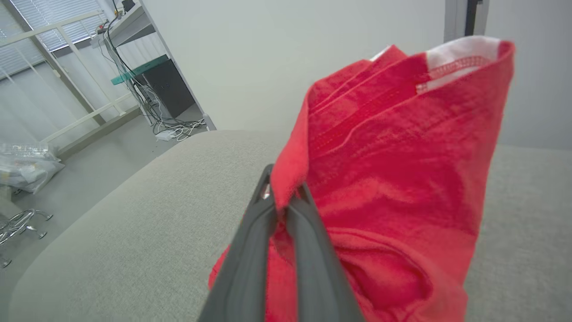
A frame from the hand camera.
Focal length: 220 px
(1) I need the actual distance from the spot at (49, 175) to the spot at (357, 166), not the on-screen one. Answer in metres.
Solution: 2.84
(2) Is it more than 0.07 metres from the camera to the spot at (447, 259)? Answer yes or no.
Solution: yes
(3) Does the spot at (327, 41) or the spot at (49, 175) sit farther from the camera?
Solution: spot at (49, 175)
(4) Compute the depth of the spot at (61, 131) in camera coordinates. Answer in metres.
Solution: 2.24
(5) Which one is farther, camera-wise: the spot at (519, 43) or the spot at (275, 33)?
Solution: spot at (275, 33)
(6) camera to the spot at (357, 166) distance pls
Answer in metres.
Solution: 0.14
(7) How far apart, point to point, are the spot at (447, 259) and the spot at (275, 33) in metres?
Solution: 0.62
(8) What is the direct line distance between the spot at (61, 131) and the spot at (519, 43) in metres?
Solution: 3.36
